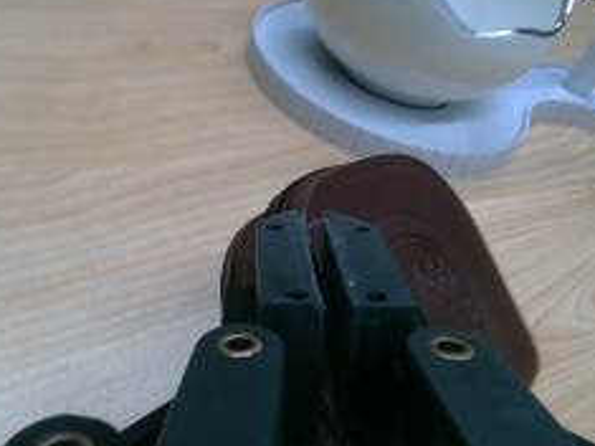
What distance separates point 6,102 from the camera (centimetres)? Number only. 22.5
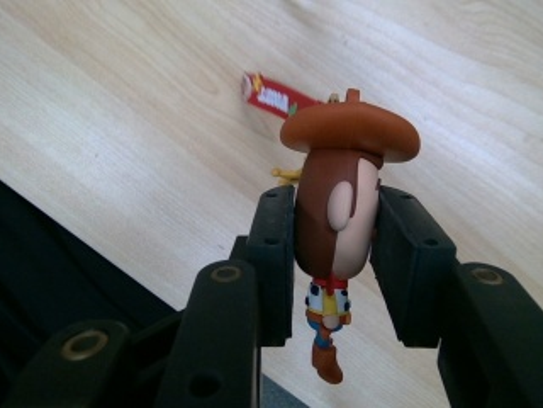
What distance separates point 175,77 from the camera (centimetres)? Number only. 25.3
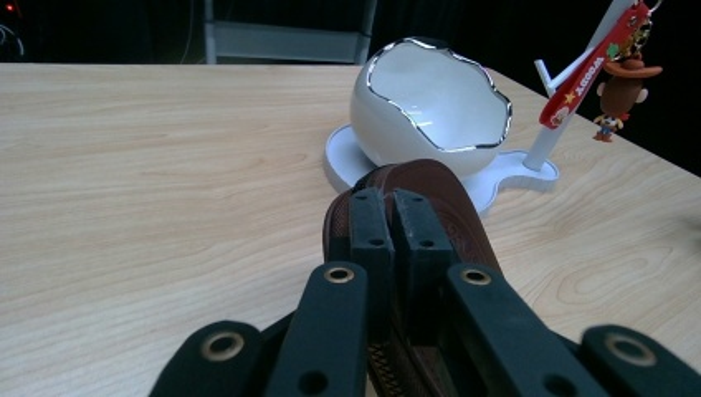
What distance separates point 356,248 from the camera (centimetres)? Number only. 7.8
